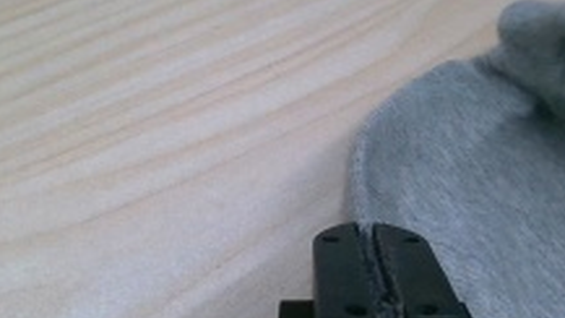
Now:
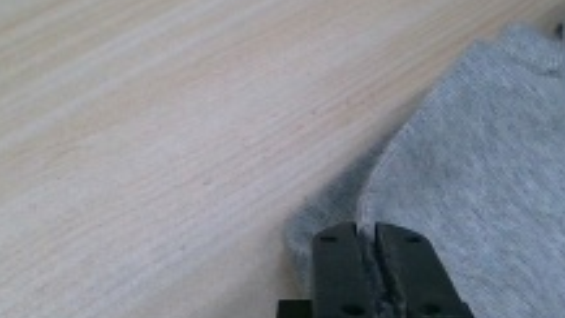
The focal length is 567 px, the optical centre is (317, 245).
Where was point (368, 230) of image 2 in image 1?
on the gripper
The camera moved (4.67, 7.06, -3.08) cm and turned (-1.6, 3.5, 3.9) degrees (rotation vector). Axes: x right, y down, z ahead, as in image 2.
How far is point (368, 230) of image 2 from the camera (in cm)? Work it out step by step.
Match in image 1: it moves with the camera, so can't triangulate
Depth: about 11.6 cm
